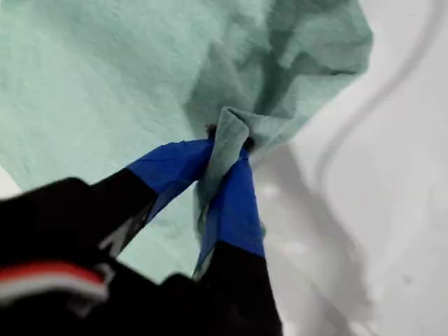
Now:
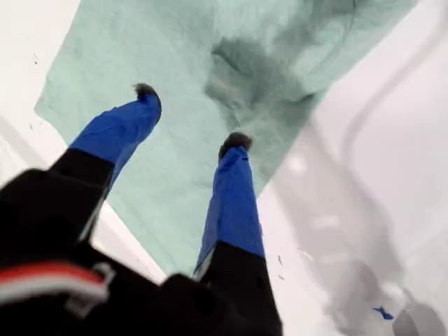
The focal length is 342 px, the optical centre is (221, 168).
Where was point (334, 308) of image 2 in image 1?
out of view
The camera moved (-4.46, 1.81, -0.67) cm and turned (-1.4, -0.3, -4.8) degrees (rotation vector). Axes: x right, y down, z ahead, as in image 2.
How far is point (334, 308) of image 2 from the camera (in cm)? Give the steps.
In image 1: out of view, so can't triangulate
Depth by eye ≈ 29.8 cm
